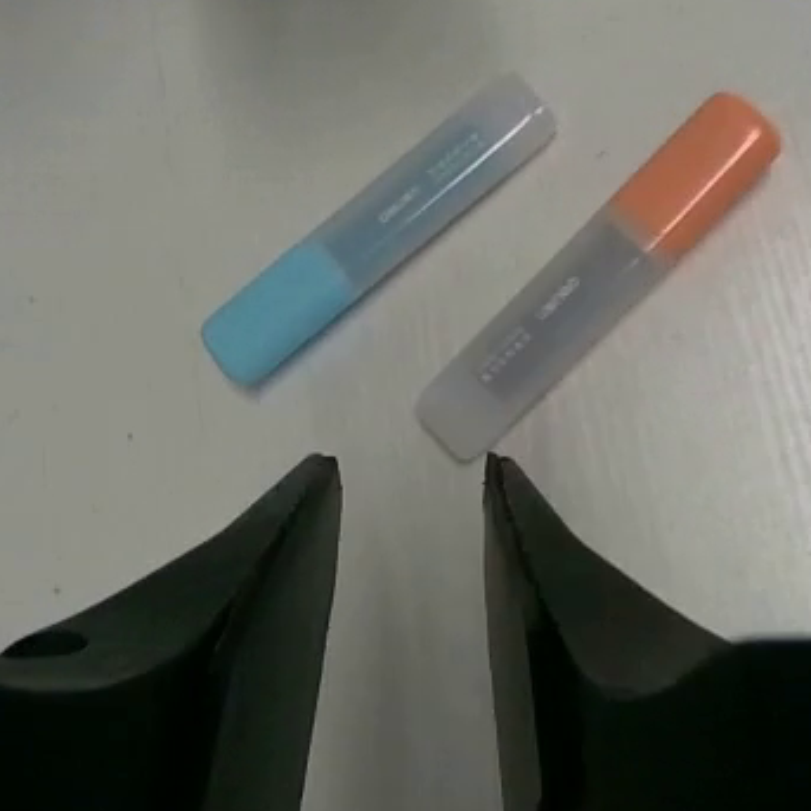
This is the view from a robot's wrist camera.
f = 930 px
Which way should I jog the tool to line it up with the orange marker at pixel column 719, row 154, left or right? right
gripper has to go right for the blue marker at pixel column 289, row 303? no
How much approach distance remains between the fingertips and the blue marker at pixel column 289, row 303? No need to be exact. ~10 centimetres
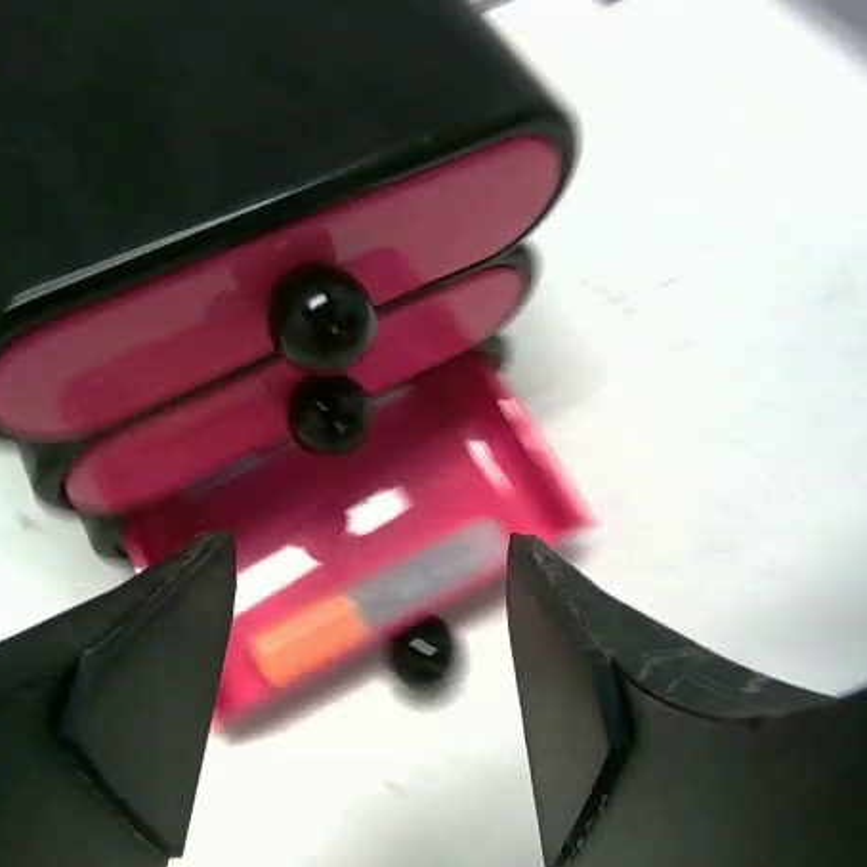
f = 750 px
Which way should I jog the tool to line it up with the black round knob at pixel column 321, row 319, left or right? left
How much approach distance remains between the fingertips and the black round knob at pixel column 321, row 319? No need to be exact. ~8 centimetres
